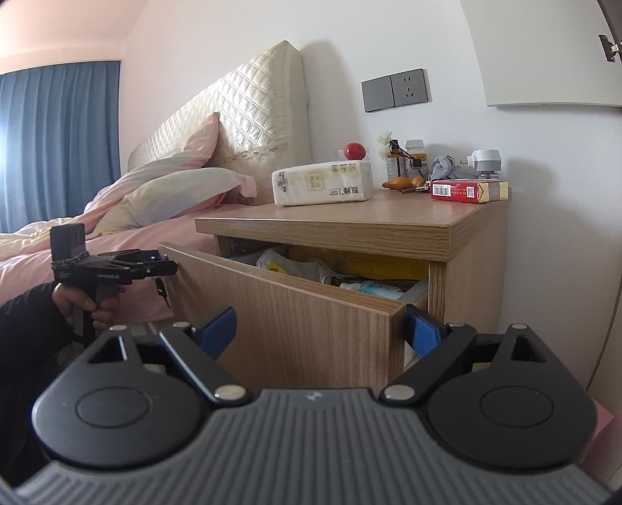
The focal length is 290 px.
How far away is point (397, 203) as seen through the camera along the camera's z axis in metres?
0.320

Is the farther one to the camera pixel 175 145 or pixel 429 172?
pixel 175 145

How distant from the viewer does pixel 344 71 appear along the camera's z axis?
2.254 ft

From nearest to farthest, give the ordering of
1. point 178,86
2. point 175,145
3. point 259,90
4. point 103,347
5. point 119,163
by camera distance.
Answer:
point 103,347, point 259,90, point 175,145, point 178,86, point 119,163

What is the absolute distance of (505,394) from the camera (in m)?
0.048

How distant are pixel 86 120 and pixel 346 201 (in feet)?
10.735

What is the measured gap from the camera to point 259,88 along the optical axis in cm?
73.5

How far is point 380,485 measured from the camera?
32mm

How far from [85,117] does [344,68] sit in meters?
3.019

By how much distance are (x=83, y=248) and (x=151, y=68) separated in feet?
6.473

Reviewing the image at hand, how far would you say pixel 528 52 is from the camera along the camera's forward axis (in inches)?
14.33

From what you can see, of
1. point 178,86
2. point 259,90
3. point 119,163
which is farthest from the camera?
point 119,163

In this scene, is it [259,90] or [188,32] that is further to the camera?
[188,32]

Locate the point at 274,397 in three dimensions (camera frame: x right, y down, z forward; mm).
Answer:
(-9, 34, 56)

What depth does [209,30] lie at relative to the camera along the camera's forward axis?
102.8 cm

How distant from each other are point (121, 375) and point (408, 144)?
62.9 cm

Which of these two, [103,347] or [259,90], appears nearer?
[103,347]

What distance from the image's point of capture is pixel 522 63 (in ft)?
1.254

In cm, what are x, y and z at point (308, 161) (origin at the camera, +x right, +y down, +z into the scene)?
(-2.0, -22.6, 80.2)

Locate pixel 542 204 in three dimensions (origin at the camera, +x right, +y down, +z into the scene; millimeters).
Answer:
(465, -74, 457)

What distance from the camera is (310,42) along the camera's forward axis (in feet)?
2.390

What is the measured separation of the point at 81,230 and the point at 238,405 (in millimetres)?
420

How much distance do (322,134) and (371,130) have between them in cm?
15.8
